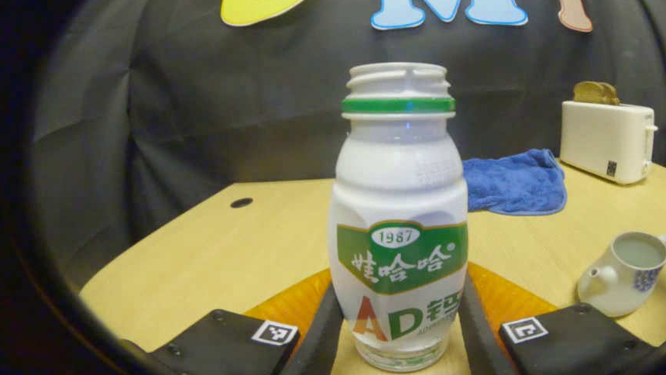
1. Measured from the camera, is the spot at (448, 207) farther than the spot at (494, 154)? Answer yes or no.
No
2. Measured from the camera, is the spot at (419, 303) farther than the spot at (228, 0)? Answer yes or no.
No
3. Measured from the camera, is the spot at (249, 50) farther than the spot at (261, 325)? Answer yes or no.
Yes
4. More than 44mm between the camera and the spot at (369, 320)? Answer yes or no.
Yes
